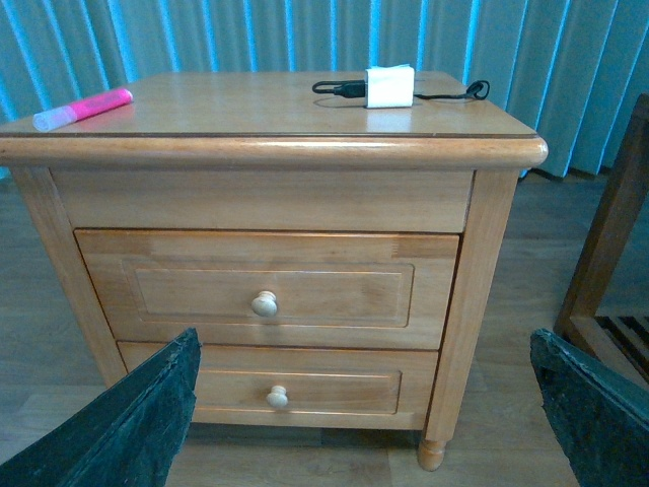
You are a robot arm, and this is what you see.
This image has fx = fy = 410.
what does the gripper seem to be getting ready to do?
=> probably opening a drawer
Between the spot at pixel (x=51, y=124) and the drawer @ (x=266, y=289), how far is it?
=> 24.5cm
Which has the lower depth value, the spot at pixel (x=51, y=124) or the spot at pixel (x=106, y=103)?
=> The spot at pixel (x=51, y=124)
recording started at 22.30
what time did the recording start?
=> it started at 22.30.
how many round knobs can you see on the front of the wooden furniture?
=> there are two round knobs.
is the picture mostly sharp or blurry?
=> mostly sharp
